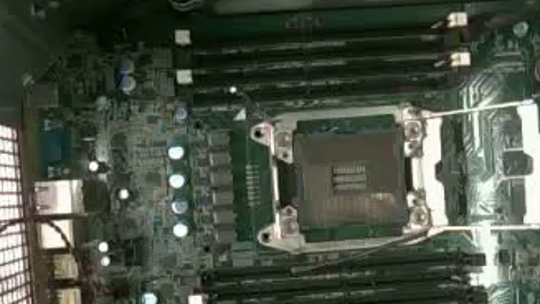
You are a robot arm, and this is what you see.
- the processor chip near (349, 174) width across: 5.8 cm
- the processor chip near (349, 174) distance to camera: 35.0 cm
